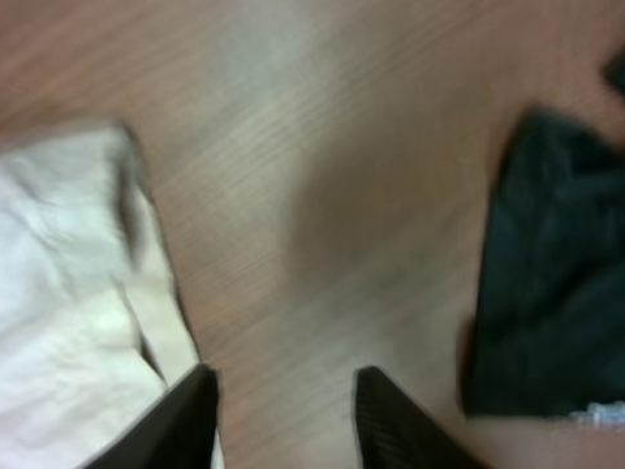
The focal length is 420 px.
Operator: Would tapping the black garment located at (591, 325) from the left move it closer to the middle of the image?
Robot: No.
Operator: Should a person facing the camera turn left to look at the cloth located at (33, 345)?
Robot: No.
